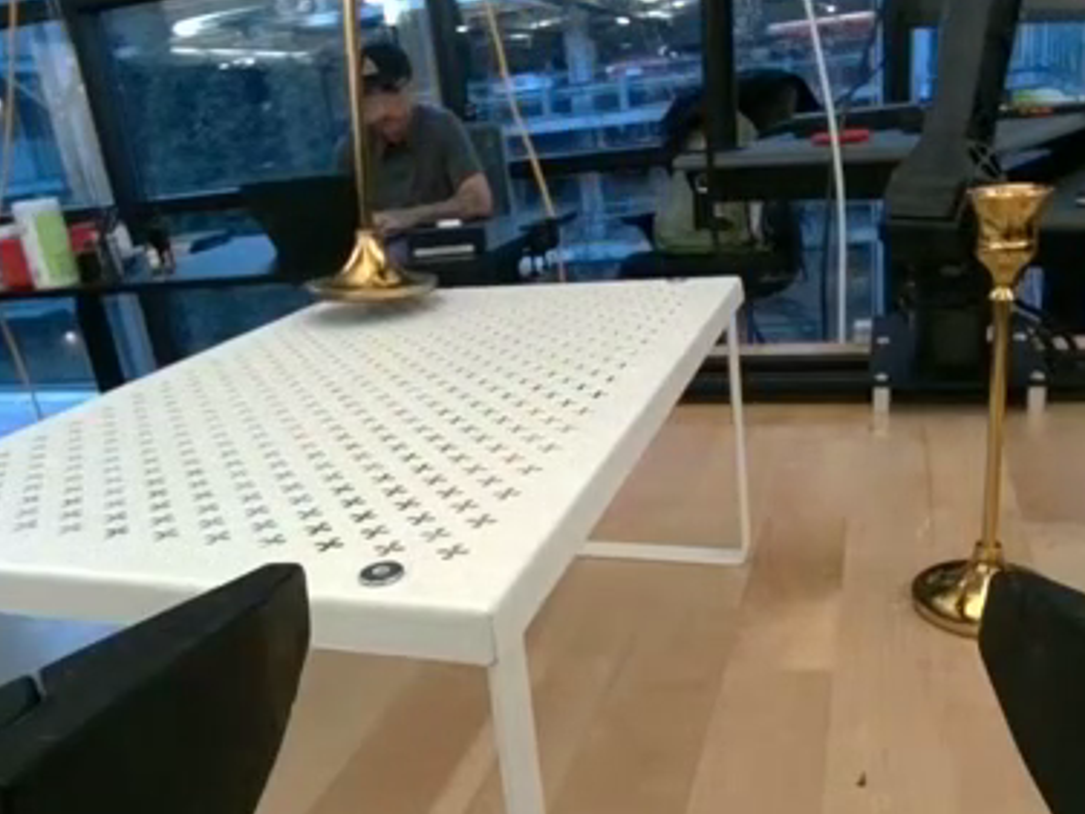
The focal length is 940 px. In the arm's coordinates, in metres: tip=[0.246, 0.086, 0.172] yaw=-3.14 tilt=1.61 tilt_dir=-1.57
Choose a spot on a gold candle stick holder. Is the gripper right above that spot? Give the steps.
Gold candle stick holder: pixel (1011, 203)
Going straight down, the gripper lands: below the picture
Gap right in the picture ≈ 0.185 m
Gap up in the picture ≈ 0.310 m
Picture right, in the arm's axes = (cos(yaw), sin(yaw)) = (cos(-3.14), sin(-3.14)) = (-1.000, -0.002)
Picture up, in the arm's axes = (-sin(yaw), cos(yaw)) = (0.002, -1.000)
Move = gap right * picture right + gap up * picture up = 0.185 * (-1.000, -0.002) + 0.310 * (0.002, -1.000) = (-0.184, -0.310) m
Goal = tip + move = (0.246, 0.086) + (-0.184, -0.310) = (0.062, -0.224) m
Length of the move = sqrt((-0.184)^2 + (-0.310)^2) = 0.360 m
Lined up (within 0.02 m)? 0.360 >= 0.02, so no
